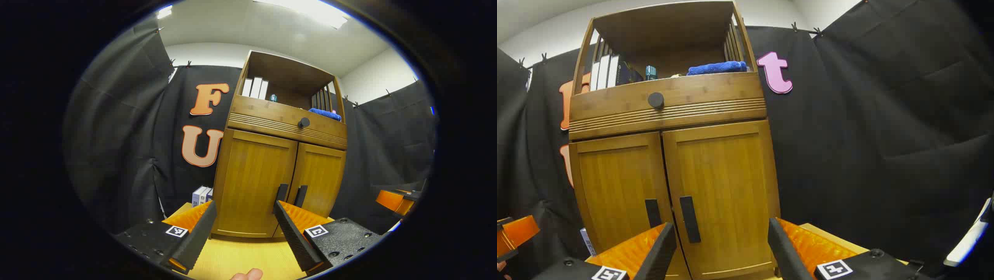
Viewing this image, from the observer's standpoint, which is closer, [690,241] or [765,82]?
[690,241]

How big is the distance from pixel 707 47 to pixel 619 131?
761 mm

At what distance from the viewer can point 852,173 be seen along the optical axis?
3.587 ft

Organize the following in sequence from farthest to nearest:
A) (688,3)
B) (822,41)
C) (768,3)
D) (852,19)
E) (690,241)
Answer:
(768,3), (822,41), (852,19), (688,3), (690,241)

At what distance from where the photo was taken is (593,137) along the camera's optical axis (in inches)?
16.07

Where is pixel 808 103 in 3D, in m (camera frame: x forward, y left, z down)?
(1.122, -0.383, -0.246)

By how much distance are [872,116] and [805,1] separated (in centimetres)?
211.3

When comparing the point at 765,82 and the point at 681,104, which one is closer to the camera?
the point at 681,104

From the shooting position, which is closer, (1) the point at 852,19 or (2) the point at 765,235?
(2) the point at 765,235

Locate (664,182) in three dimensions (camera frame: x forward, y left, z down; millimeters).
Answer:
(449, 198, 121)

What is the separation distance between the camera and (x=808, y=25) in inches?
77.79

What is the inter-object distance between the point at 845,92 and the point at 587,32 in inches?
56.31

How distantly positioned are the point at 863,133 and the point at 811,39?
2.769 ft

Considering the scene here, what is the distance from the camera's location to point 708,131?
48.8cm

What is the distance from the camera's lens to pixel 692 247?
440mm

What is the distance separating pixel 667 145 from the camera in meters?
0.460

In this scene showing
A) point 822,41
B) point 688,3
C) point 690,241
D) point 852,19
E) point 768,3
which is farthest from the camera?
point 768,3

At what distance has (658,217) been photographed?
403mm

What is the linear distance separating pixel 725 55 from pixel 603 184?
0.854m

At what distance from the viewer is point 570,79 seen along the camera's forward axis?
74.1 cm

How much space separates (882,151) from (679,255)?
111.2 centimetres

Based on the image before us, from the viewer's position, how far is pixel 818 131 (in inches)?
43.93

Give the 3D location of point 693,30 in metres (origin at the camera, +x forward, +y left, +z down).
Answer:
(0.778, 0.228, -0.598)
